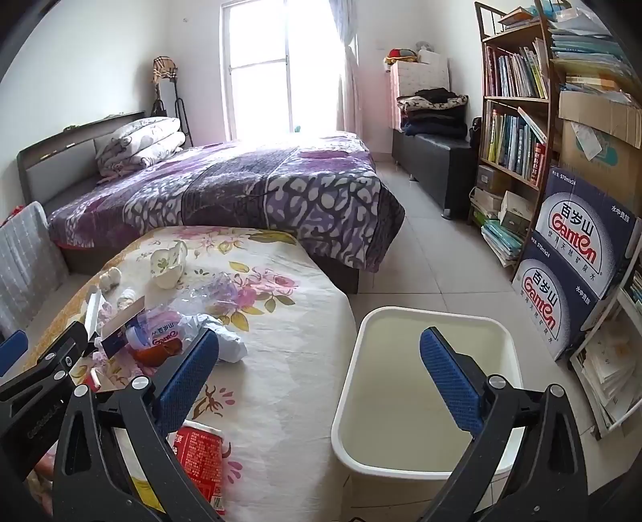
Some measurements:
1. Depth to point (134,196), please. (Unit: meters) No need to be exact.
I'd estimate 0.68 m.
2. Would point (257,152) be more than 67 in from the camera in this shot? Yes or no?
No
